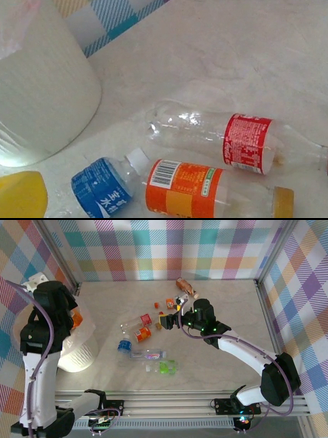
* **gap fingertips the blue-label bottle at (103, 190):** 282mm
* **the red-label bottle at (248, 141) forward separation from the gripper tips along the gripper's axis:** 191mm
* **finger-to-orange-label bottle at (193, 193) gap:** 229mm
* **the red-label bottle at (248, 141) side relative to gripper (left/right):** Right
